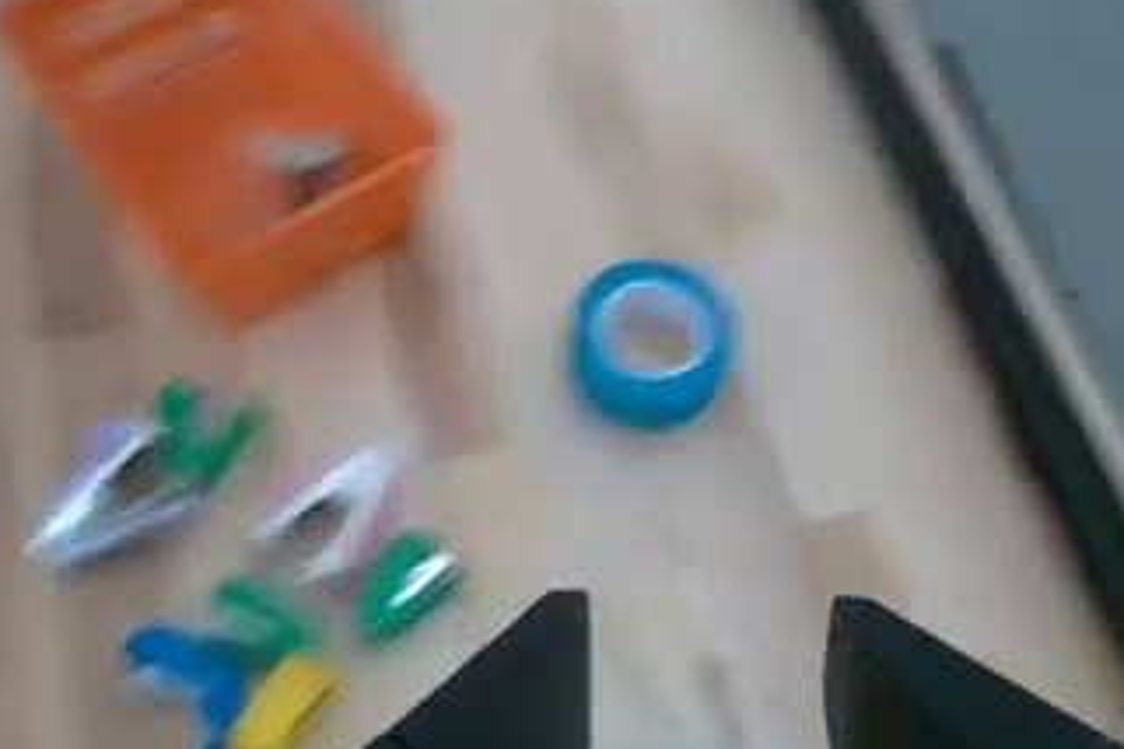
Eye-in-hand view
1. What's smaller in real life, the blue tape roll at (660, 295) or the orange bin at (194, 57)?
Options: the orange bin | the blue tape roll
the blue tape roll
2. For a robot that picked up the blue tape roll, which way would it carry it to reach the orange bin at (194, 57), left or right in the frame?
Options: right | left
left
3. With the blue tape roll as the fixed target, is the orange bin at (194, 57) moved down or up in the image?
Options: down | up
down
